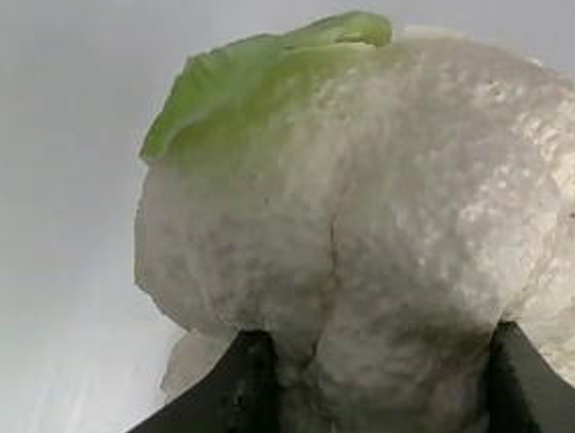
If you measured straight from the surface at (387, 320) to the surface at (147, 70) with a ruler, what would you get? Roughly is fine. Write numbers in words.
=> Three hundred five millimetres
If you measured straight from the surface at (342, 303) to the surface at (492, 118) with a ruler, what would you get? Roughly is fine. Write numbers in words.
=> Forty-one millimetres
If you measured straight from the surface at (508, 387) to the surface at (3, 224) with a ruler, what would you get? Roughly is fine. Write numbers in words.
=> Three hundred fifteen millimetres
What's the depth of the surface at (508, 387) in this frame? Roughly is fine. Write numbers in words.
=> One hundred three millimetres
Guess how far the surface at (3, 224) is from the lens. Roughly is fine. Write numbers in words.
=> Three hundred seventy-six millimetres
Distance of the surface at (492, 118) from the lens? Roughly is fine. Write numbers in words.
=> One hundred thirty-four millimetres
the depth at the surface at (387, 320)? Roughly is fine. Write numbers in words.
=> One hundred twenty-nine millimetres
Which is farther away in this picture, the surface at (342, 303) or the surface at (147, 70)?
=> The surface at (147, 70)
